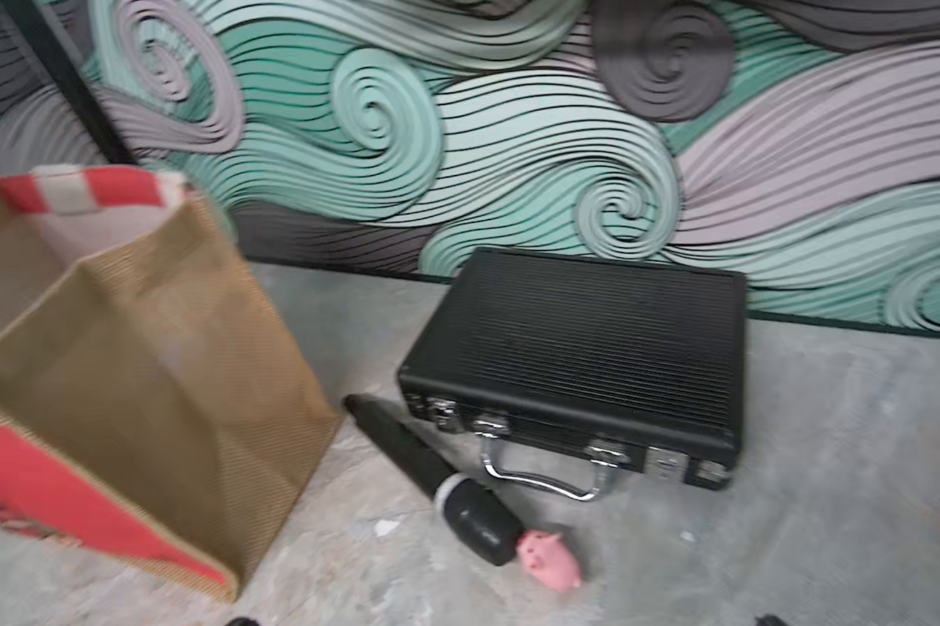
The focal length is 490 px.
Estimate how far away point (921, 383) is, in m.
0.453
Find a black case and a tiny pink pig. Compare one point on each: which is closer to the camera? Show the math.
Black case: pixel (578, 348), depth ≈ 44.4 cm
Tiny pink pig: pixel (545, 555), depth ≈ 35.3 cm
Comparison: 35.3 < 44.4
Closer: tiny pink pig
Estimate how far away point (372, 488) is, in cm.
44.6
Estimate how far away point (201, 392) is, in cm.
38.0
